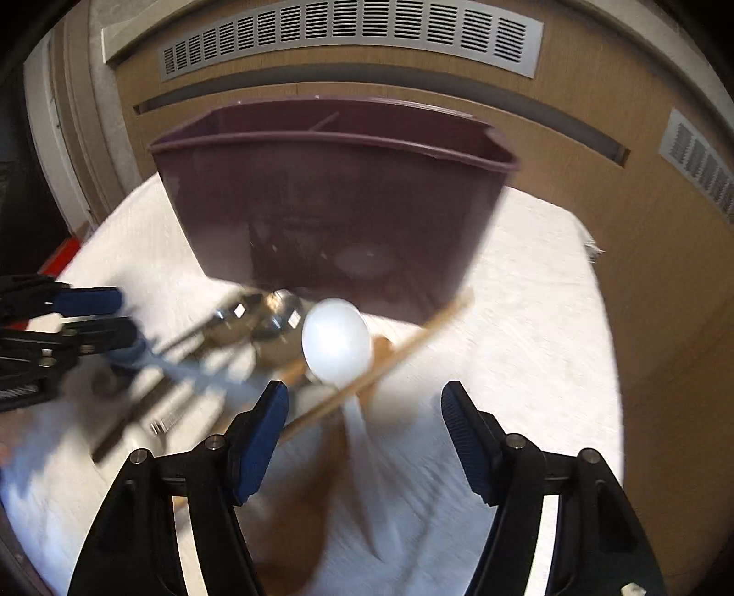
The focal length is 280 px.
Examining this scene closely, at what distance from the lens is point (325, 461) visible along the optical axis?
10.7 cm

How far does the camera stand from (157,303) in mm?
159

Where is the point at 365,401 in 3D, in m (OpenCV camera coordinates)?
(-0.001, 0.041, 0.124)

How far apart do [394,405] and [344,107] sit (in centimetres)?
15.7

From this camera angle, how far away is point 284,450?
0.357 ft

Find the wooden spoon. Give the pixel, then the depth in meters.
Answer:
[293, 513], 0.092 meters

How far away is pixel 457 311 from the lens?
0.16 metres

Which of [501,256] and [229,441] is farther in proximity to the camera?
[501,256]

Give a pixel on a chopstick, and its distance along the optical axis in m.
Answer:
(385, 366), 0.135 m

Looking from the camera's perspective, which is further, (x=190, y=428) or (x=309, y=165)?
(x=190, y=428)

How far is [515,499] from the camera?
0.146 ft

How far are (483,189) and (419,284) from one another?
0.178 ft

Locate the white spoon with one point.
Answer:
(336,342)

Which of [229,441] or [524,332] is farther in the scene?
[524,332]

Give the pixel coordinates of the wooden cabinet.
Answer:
[642,256]

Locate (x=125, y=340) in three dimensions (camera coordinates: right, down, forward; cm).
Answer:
(-14.5, 1.8, 12.4)

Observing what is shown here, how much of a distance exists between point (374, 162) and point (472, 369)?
0.355 ft

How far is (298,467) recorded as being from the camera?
4.12 inches

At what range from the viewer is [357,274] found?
130 millimetres

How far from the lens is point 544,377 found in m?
0.13
